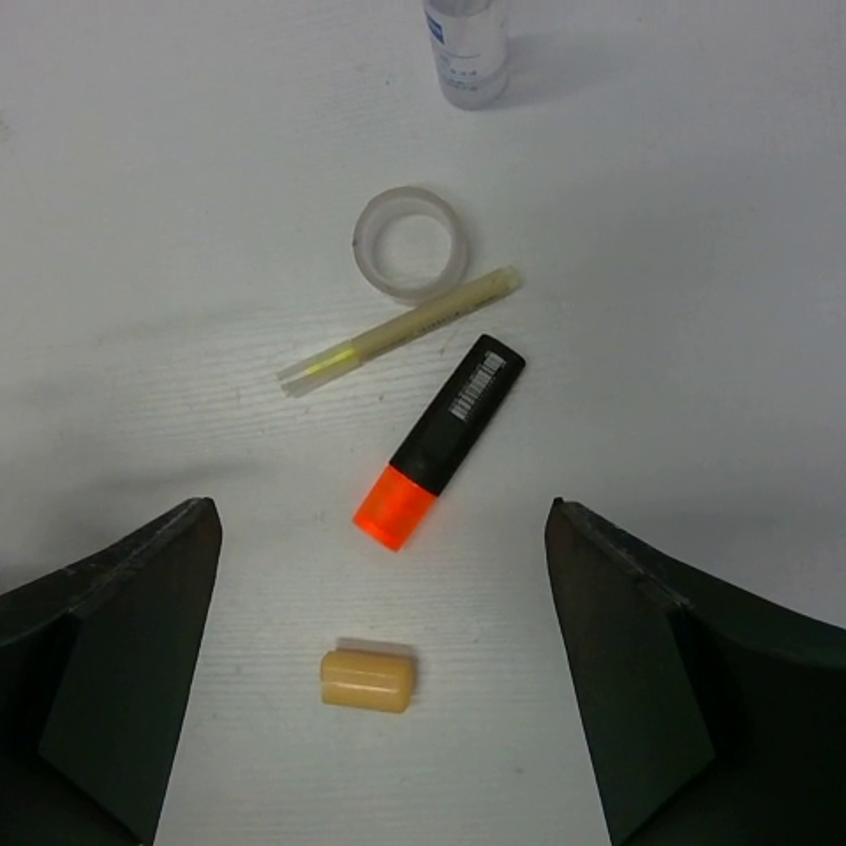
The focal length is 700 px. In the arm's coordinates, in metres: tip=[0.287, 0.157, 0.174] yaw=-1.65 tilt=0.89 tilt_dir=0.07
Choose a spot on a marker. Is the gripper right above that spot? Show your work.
Marker: pixel (432, 450)
Going straight down, the gripper lands at: (449, 473)
Error right in the image ≈ -0.007 m
Error up in the image ≈ 0.010 m
Image right, in the arm's axes = (cos(yaw), sin(yaw)) = (cos(-1.65), sin(-1.65)) = (-0.079, -0.997)
Image up, in the arm's axes = (-sin(yaw), cos(yaw)) = (0.997, -0.079)
Move = error right × image right + error up × image up = -0.007 × (-0.079, -0.997) + 0.010 × (0.997, -0.079) = (0.011, 0.006) m
Goal = tip + move = (0.287, 0.157) + (0.011, 0.006) = (0.298, 0.163) m
Length of the move = √(0.011² + 0.006²) = 0.013 m
Lined up (within 0.02 m)? 0.013 < 0.02, so yes
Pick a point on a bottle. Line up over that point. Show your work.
Bottle: pixel (467, 27)
Going straight down, the gripper lands at: (449, 473)
Error right in the image ≈ 0.014 m
Error up in the image ≈ 0.169 m
Image right, in the arm's axes = (cos(yaw), sin(yaw)) = (cos(-1.65), sin(-1.65)) = (-0.079, -0.997)
Image up, in the arm's axes = (-sin(yaw), cos(yaw)) = (0.997, -0.079)
Move = error right × image right + error up × image up = 0.014 × (-0.079, -0.997) + 0.169 × (0.997, -0.079) = (0.167, -0.027) m
Goal = tip + move = (0.287, 0.157) + (0.167, -0.027) = (0.454, 0.130) m
Length of the move = √(0.167² + (-0.027)²) = 0.169 m
Lined up before moving (within 0.02 m)? 0.169 ≥ 0.02, so no
